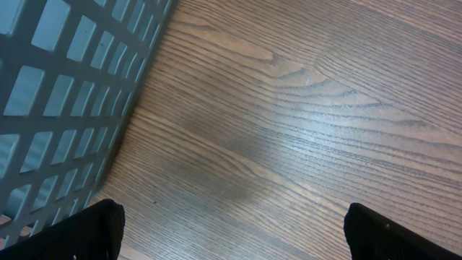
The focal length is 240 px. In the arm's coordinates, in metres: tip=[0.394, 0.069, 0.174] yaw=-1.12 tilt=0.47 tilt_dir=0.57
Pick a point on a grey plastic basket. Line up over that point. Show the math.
Grey plastic basket: at (79, 44)
Spot straight below the gripper: (239, 160)
Offset right in the picture ~ -0.093 m
Offset up in the picture ~ 0.084 m
Picture right, in the arm's axes = (cos(yaw), sin(yaw)) = (cos(-1.12), sin(-1.12)) = (0.436, -0.900)
Picture up, in the arm's axes = (-sin(yaw), cos(yaw)) = (0.900, 0.436)
Move = offset right * picture right + offset up * picture up = -0.093 * (0.436, -0.900) + 0.084 * (0.900, 0.436) = (0.035, 0.120) m
New position = tip + move = (0.394, 0.069) + (0.035, 0.120) = (0.429, 0.189) m
Length of the move = sqrt(0.035**2 + 0.120**2) = 0.125 m
Lined up already (within 0.02 m)? 0.125 >= 0.02, so no
